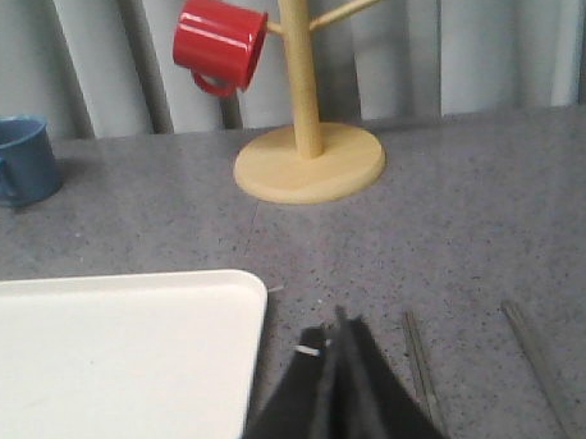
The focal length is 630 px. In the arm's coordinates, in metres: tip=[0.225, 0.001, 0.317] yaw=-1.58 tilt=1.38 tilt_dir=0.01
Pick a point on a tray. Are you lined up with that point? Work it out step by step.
Tray: at (83, 398)
Going straight down, the gripper lands: below the picture
Error right in the picture: about -0.183 m
Error up in the picture: about 0.188 m
Picture right, in the arm's axes = (cos(yaw), sin(yaw)) = (cos(-1.58), sin(-1.58)) = (-0.009, -1.000)
Picture up, in the arm's axes = (-sin(yaw), cos(yaw)) = (1.000, -0.009)
Move = error right * picture right + error up * picture up = -0.183 * (-0.009, -1.000) + 0.188 * (1.000, -0.009) = (0.190, 0.181) m
Target = tip + move = (0.225, 0.001) + (0.190, 0.181) = (0.415, 0.182) m
Length of the move = sqrt(0.190^2 + 0.181^2) = 0.262 m
Lined up (within 0.02 m)? 0.262 >= 0.02, so no
